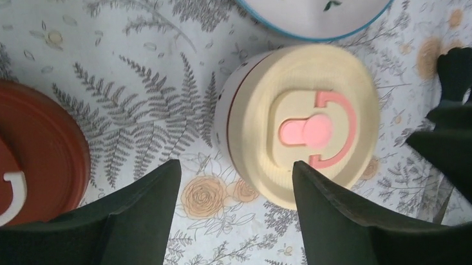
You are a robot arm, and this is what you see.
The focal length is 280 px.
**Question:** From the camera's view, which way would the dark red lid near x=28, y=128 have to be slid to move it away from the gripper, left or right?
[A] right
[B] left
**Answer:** B

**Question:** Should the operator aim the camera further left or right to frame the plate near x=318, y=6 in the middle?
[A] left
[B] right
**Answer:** B

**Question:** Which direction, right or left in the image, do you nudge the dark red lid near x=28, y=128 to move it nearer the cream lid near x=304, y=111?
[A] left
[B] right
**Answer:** B

